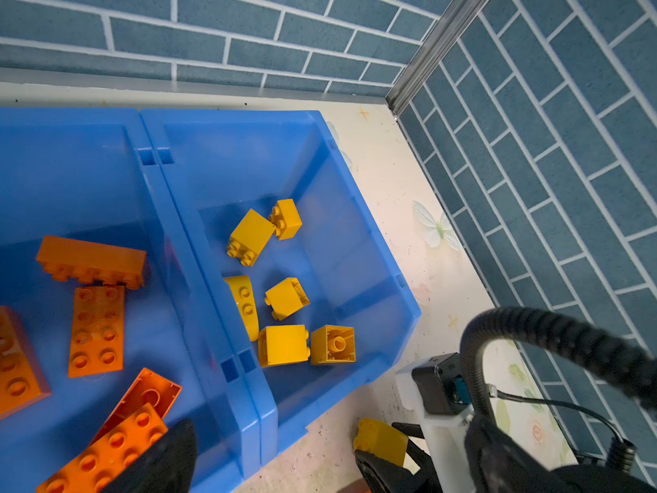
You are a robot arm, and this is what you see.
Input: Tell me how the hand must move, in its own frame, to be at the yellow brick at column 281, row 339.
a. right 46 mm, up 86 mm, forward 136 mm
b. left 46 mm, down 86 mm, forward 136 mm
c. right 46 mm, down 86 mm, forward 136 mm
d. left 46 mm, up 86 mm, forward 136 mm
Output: b
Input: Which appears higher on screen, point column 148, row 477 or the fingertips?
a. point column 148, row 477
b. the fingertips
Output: b
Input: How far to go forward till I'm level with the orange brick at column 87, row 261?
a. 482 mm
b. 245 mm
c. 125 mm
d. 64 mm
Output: c
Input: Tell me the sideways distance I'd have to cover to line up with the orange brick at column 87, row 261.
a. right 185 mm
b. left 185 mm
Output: b
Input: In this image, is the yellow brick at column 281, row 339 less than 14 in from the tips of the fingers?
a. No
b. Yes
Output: b
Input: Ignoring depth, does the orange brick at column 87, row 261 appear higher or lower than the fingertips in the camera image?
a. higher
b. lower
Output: a
